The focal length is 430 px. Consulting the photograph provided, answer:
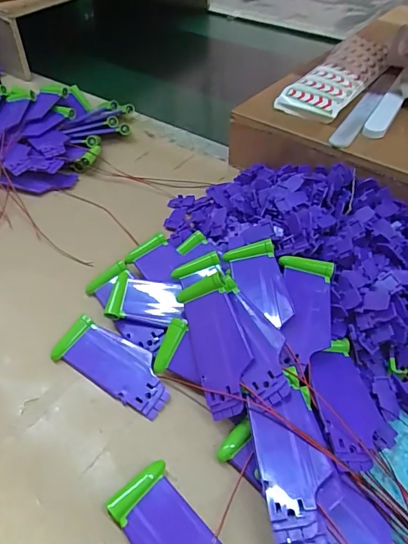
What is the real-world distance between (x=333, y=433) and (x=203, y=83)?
59.6 centimetres

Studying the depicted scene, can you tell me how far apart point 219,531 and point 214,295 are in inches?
5.37

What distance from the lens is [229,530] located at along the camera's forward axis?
0.232 m

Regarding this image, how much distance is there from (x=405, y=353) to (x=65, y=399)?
22.9 cm

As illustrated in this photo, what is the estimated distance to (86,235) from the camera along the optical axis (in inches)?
15.58

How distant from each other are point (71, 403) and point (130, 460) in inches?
2.24

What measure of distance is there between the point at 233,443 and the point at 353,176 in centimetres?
24.1

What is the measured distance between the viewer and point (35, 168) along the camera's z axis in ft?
1.444

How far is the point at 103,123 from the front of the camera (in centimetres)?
51.1

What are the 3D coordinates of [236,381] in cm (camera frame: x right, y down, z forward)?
(2.0, 6.6, 26.4)

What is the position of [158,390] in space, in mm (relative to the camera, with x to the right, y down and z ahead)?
(-30, 79, 285)

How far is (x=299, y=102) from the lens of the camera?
0.423m

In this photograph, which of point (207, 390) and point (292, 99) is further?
point (292, 99)

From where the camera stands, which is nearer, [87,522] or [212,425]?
[87,522]

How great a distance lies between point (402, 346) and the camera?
0.961 feet

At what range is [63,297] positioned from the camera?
347 mm

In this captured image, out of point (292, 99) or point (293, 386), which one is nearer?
point (293, 386)

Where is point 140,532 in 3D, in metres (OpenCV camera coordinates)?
(-0.034, 0.139, 0.229)

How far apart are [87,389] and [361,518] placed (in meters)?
0.180

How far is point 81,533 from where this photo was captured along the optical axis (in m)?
0.234

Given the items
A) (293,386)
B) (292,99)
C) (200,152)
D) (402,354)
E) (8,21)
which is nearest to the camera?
(293,386)

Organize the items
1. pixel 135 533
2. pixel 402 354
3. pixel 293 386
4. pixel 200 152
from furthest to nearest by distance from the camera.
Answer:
pixel 200 152
pixel 402 354
pixel 293 386
pixel 135 533

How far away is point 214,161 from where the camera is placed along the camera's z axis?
0.491 meters
